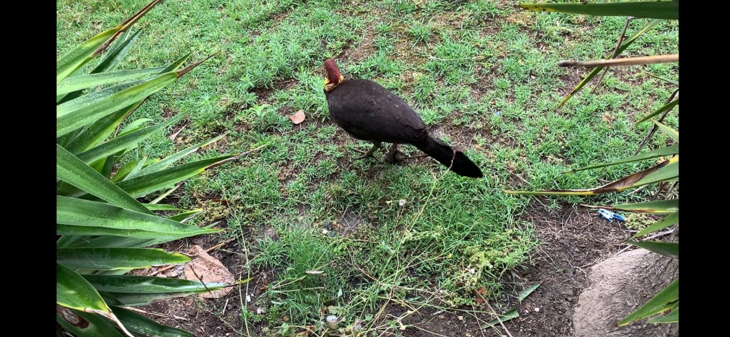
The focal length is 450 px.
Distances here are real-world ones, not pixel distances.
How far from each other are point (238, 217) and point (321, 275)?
80 cm

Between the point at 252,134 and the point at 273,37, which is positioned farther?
the point at 273,37

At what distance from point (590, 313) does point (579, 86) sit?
55.5 inches

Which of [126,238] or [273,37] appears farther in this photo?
[273,37]

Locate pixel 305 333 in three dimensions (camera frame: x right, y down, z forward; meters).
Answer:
(-0.34, 0.93, 2.54)

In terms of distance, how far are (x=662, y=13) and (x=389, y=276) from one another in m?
2.00

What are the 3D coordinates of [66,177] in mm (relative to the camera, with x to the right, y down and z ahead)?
(-956, 28, 1443)

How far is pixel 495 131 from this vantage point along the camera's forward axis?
360 centimetres

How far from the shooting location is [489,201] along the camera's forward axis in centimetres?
312

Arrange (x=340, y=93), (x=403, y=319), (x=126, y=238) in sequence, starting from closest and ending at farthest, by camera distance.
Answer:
(x=126, y=238) < (x=403, y=319) < (x=340, y=93)

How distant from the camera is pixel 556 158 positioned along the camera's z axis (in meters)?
3.38

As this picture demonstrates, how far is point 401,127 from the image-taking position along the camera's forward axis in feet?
9.97

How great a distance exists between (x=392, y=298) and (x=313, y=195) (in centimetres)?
102

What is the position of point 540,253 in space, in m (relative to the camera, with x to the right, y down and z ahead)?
(1.11, 0.54, 2.83)

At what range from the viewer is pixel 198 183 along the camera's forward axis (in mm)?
3394

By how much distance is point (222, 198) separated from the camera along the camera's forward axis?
331 centimetres

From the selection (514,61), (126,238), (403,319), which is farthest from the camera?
(514,61)

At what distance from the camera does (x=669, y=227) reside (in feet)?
9.23

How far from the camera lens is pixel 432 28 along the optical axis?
456 centimetres

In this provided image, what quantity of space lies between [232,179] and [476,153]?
1882 mm

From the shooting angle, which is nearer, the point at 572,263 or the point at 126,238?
the point at 126,238

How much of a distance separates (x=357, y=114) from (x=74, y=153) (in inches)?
68.3

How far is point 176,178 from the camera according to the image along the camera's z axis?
200 centimetres
